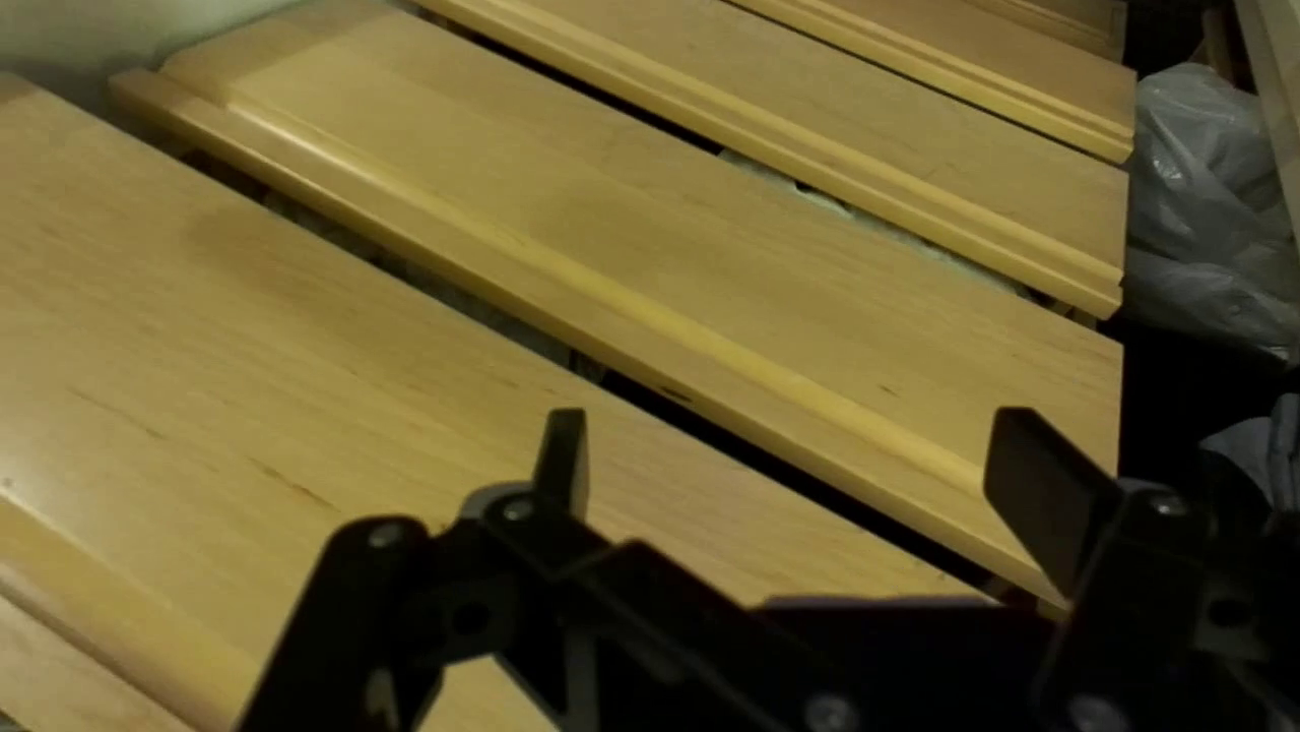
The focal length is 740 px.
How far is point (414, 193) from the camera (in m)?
0.429
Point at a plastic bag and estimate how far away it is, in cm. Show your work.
Location: (1212, 267)
Opposite edges: (1212, 70), (1212, 339)
Apparent span = 339 - 70 = 269 px
Real span ≈ 29.5 cm
Distance = focal length · real span / apparent span = 740 · 29.5 / 269 = 81.2 cm
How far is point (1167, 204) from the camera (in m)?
0.812
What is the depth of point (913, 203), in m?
0.531
